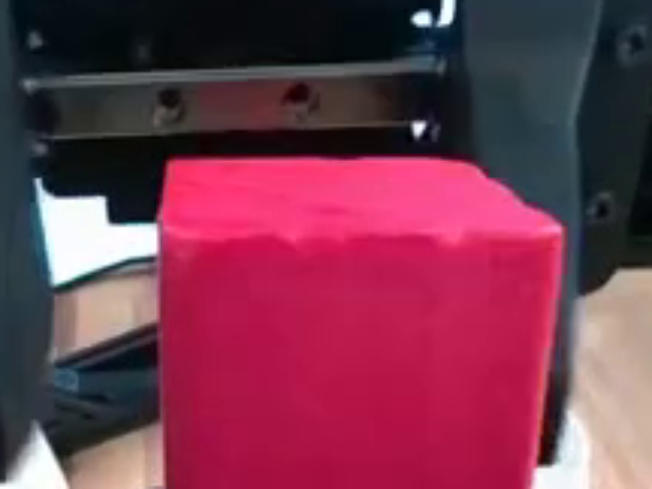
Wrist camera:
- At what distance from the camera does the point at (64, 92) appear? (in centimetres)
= 14.6
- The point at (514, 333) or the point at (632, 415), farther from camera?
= point at (632, 415)
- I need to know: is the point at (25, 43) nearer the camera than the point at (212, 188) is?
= no
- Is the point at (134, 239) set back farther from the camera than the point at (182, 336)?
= yes
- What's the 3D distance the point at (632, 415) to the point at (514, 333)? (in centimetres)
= 43.5
